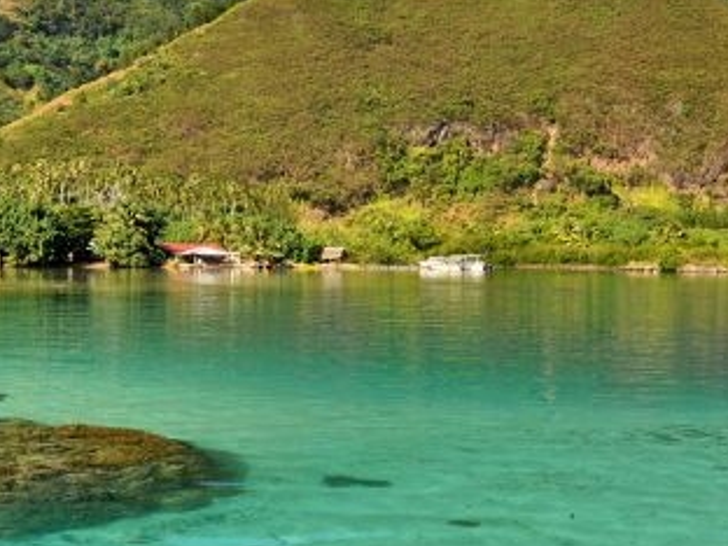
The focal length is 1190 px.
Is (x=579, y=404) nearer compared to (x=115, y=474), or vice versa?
(x=115, y=474)

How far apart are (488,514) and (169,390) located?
17.4m

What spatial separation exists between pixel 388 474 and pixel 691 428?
10490mm

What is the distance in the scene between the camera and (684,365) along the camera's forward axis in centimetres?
4701

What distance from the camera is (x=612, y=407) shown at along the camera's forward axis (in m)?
35.1

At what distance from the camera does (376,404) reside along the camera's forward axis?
3437 centimetres

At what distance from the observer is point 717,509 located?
21.9 m

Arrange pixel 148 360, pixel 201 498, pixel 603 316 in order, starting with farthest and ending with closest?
pixel 603 316, pixel 148 360, pixel 201 498

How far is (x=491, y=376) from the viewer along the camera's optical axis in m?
42.0

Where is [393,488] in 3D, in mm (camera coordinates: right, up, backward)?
(512, -4058, -22836)

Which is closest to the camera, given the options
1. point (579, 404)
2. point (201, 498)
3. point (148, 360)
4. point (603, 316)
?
point (201, 498)

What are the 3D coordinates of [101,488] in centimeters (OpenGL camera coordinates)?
(-472, -390, -2114)

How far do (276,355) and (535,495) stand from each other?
26109 millimetres

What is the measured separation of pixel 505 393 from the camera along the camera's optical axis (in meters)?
37.8

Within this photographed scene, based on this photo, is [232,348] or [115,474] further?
[232,348]

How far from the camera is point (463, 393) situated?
3757cm

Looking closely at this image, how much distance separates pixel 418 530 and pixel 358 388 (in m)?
18.4

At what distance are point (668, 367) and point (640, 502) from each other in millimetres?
24564

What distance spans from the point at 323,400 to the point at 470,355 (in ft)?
49.3

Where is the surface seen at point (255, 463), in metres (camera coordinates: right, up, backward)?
(-2.27, -3.96, -24.83)

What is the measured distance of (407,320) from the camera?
68.3 meters

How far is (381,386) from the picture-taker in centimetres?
3874

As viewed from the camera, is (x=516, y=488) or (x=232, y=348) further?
(x=232, y=348)
